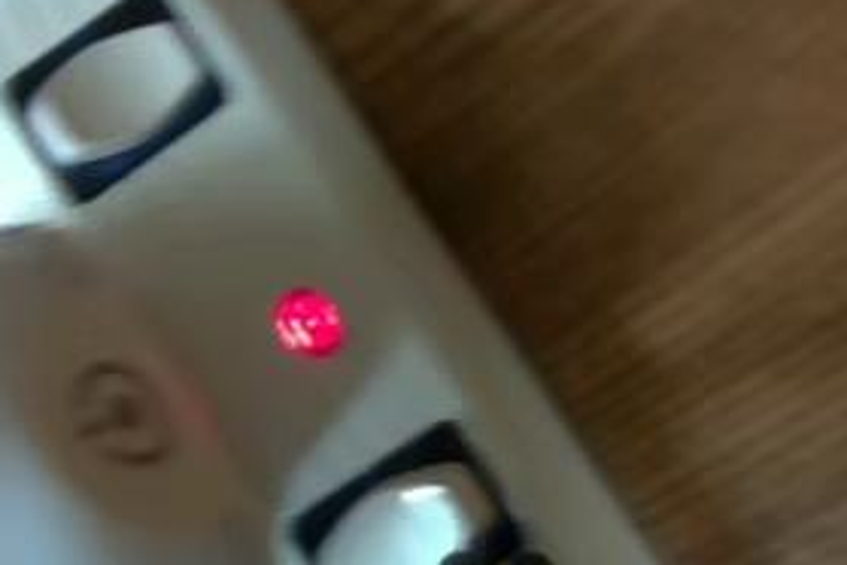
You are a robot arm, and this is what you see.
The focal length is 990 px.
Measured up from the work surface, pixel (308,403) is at twenty-two millimetres.
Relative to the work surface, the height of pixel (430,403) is eighteen millimetres.
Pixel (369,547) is twenty-four millimetres above the work surface.
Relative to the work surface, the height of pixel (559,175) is zero millimetres.
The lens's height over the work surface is one hundred six millimetres.
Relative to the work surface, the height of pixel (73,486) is fifty-two millimetres.
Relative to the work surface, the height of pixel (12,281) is forty-five millimetres.
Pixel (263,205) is nineteen millimetres above the work surface.
